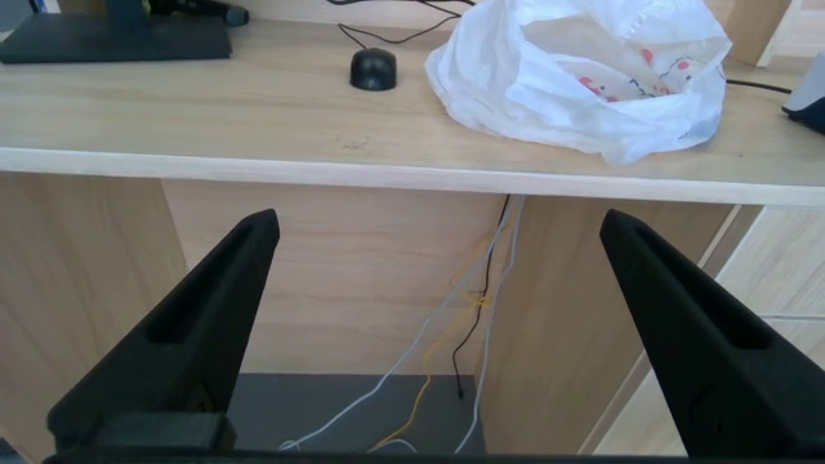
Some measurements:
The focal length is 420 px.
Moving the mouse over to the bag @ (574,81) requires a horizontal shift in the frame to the right.
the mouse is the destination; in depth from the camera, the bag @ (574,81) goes farther
